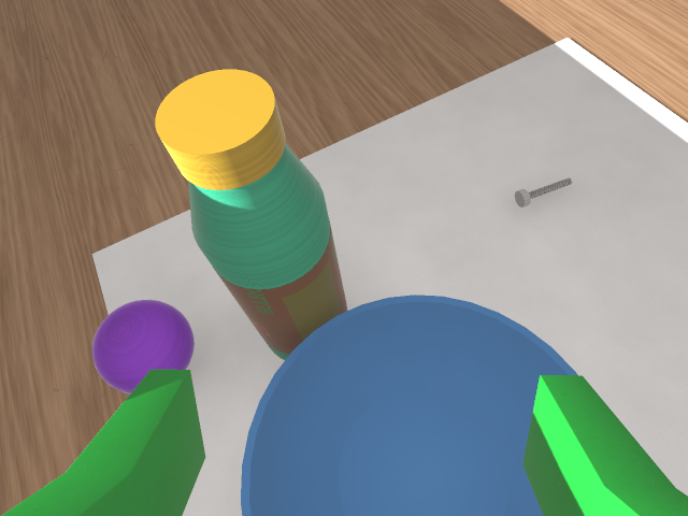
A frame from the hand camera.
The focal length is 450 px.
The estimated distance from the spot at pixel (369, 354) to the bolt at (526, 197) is 5.0 inches.
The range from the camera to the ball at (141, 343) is 7.4 inches.
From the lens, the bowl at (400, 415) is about 7.8 inches away.
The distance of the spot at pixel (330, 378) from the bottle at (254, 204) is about 3.9 inches.
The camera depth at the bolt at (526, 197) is 9.7 inches.
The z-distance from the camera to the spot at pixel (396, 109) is 12.0 inches.
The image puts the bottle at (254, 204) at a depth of 4.8 inches.
